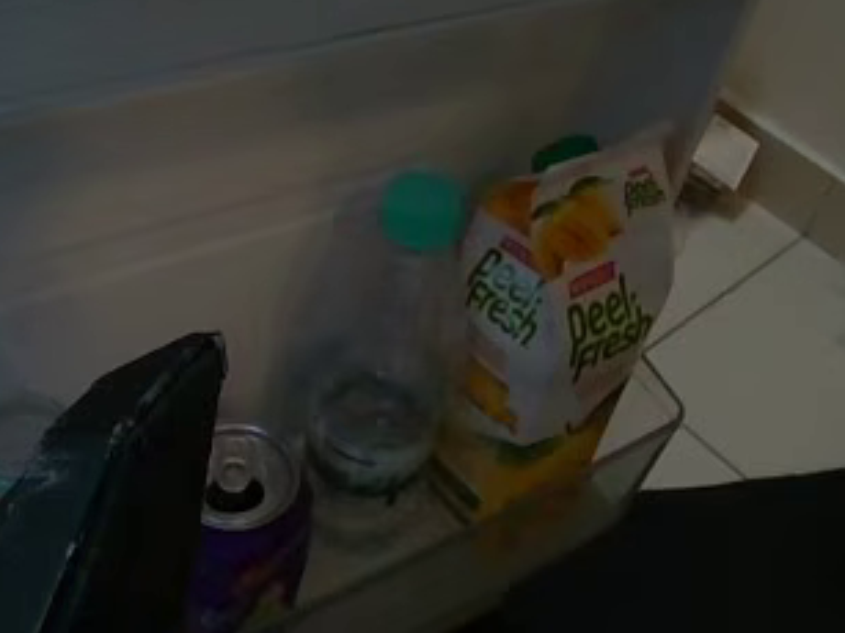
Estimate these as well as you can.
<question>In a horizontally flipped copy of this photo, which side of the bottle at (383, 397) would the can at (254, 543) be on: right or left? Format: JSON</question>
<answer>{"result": "right"}</answer>
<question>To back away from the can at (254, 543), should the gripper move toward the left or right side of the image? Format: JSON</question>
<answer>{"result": "right"}</answer>
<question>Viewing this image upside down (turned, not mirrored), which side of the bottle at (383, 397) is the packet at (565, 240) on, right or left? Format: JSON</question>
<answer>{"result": "left"}</answer>
